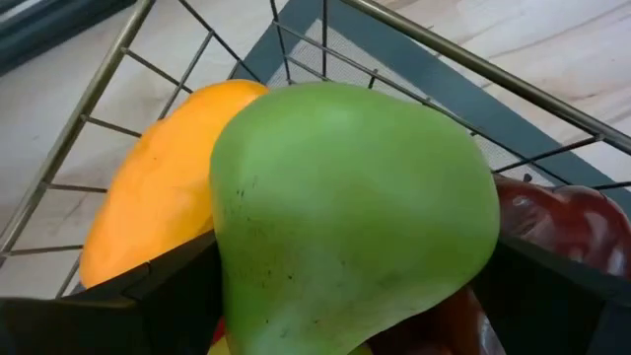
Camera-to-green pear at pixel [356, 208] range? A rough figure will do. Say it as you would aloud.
seven centimetres
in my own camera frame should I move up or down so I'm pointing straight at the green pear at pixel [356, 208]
up
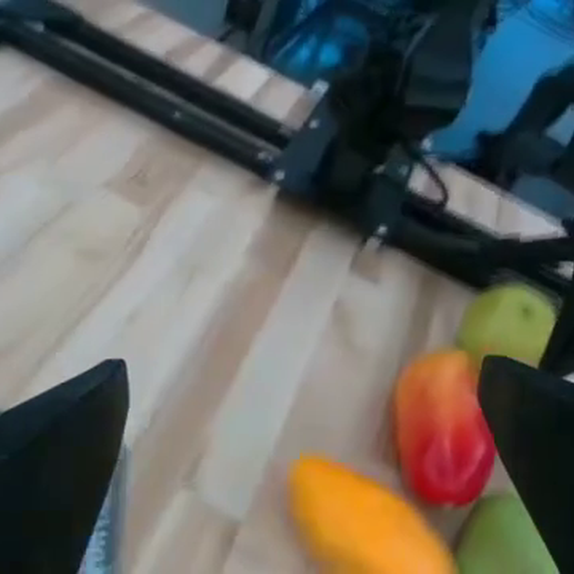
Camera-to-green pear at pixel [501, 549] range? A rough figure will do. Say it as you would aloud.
twenty-nine centimetres
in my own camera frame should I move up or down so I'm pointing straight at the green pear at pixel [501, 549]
down
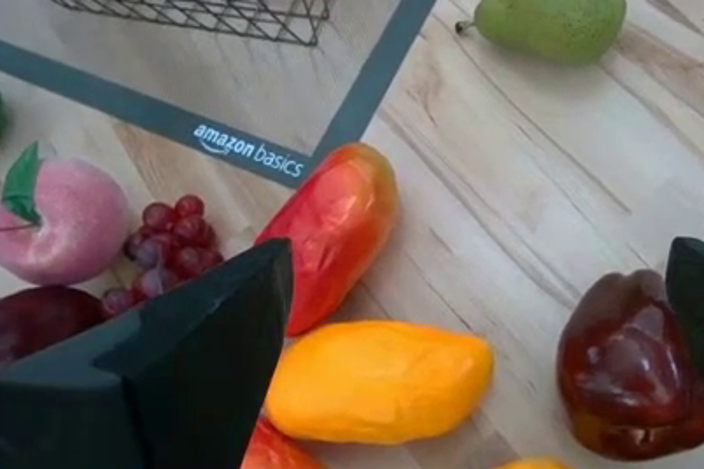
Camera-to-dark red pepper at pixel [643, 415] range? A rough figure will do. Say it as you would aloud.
twenty-three centimetres
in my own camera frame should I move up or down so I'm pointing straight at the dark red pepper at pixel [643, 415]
down
